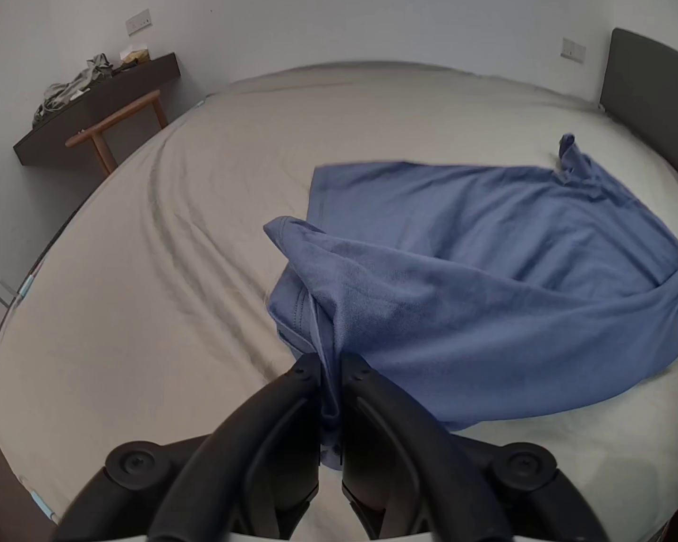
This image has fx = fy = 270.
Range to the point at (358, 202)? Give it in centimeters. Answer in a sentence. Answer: From the lens, the point at (358, 202) is about 33.7cm away.
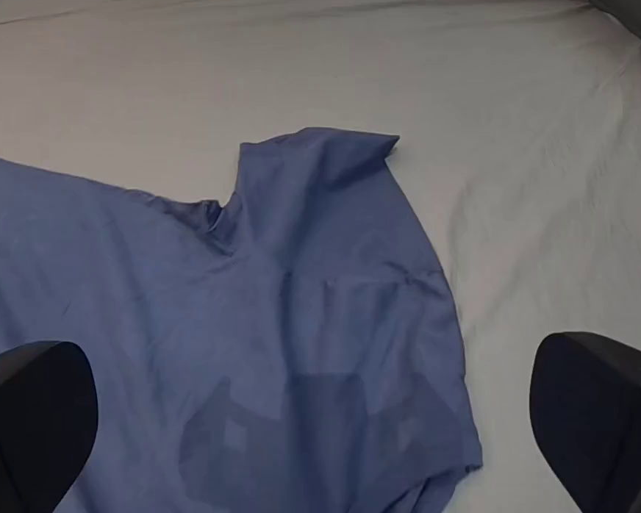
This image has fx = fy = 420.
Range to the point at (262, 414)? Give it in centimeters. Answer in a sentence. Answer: From the lens, the point at (262, 414) is about 28.6cm away.
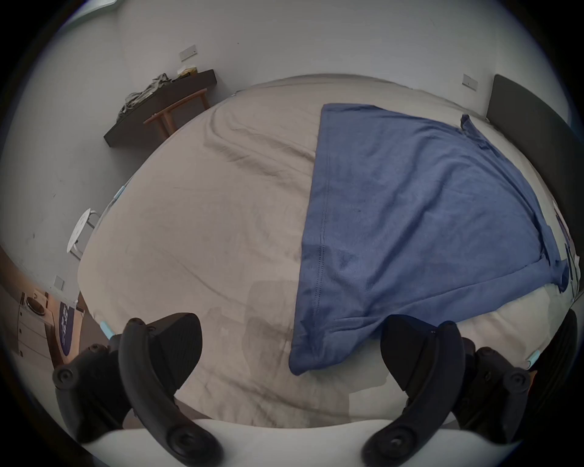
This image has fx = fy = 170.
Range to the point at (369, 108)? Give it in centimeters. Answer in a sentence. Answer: From the lens, the point at (369, 108) is about 35.9cm away.
